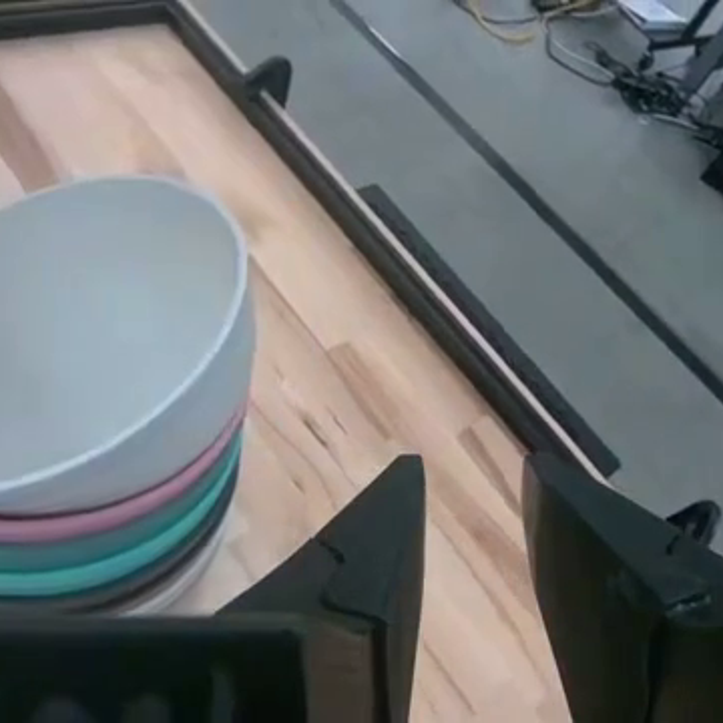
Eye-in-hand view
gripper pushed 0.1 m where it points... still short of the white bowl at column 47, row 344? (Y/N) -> Y
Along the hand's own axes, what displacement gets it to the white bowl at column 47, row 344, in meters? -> You'd move 0.170 m left, 0.035 m down and 0.173 m forward.
